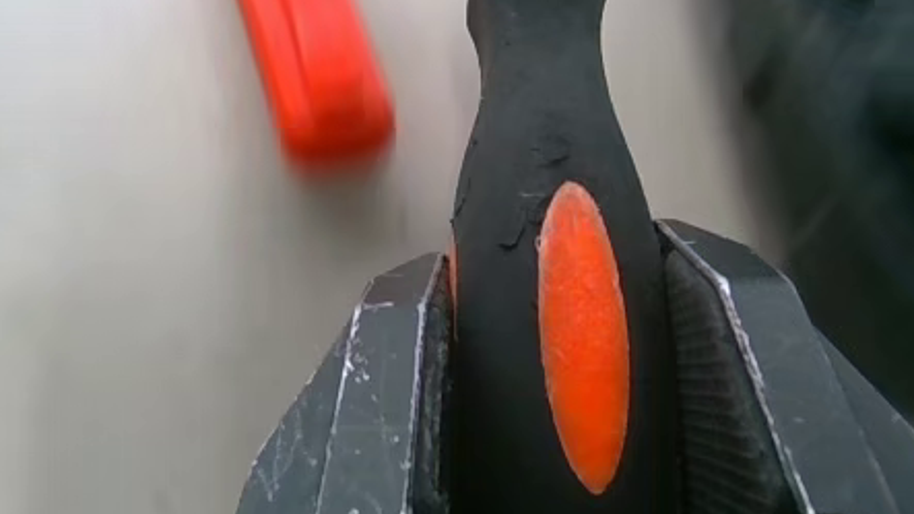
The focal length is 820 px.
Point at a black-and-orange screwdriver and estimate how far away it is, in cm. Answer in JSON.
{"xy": [564, 349], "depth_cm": 7.6}
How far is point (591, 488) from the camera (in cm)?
7.1
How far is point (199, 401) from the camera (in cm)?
10.5
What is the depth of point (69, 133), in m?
0.119
